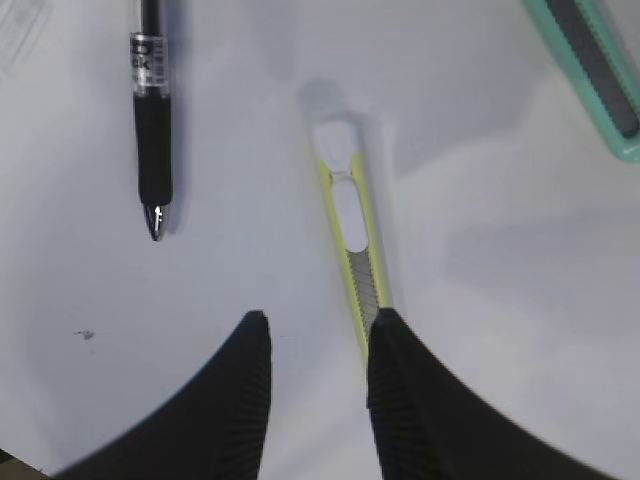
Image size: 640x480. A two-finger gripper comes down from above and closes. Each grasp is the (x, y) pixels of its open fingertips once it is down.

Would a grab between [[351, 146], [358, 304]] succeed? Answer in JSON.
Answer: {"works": false, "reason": "too_narrow"}

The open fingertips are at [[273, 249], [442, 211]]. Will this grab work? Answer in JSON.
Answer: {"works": true}

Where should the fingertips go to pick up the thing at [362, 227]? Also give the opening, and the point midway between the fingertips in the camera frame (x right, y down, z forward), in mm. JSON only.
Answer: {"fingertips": [[308, 249], [407, 234]], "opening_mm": 37, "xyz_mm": [13, 8, 183]}

